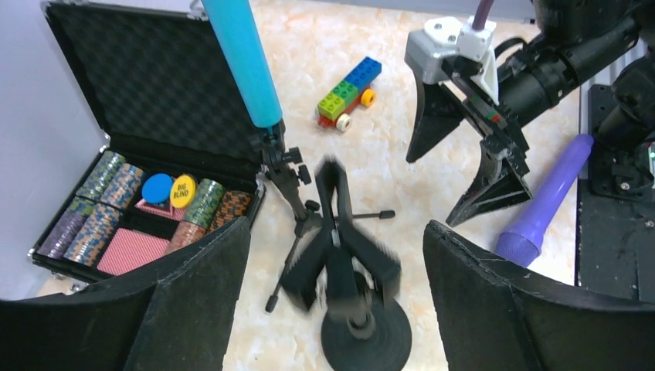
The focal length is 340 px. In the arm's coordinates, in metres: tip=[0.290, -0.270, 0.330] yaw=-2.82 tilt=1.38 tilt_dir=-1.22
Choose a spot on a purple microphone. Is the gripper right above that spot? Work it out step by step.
Purple microphone: at (521, 236)
Spot straight below the gripper: (373, 320)
Gap right in the picture ≈ 0.184 m
Gap up in the picture ≈ 0.086 m
Picture right, in the arm's axes = (cos(yaw), sin(yaw)) = (cos(-2.82), sin(-2.82)) = (-0.949, -0.316)
Picture up, in the arm's axes = (-sin(yaw), cos(yaw)) = (0.316, -0.949)
Move = gap right × picture right + gap up × picture up = 0.184 × (-0.949, -0.316) + 0.086 × (0.316, -0.949) = (-0.147, -0.140) m
Target = tip + move = (0.290, -0.270) + (-0.147, -0.140) = (0.143, -0.410) m
Length of the move = √((-0.147)² + (-0.140)²) = 0.203 m
Lined up (within 0.02 m)? 0.203 ≥ 0.02, so no
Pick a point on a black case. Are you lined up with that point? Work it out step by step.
Black case: at (144, 54)
Spot straight below the gripper: (373, 320)
Gap right in the picture ≈ -0.274 m
Gap up in the picture ≈ 0.308 m
Picture right, in the arm's axes = (cos(yaw), sin(yaw)) = (cos(-2.82), sin(-2.82)) = (-0.949, -0.316)
Picture up, in the arm's axes = (-sin(yaw), cos(yaw)) = (0.316, -0.949)
Move = gap right × picture right + gap up × picture up = -0.274 × (-0.949, -0.316) + 0.308 × (0.316, -0.949) = (0.357, -0.206) m
Target = tip + move = (0.290, -0.270) + (0.357, -0.206) = (0.647, -0.476) m
Length of the move = √(0.357² + (-0.206)²) = 0.412 m
Lined up (within 0.02 m)? 0.412 ≥ 0.02, so no
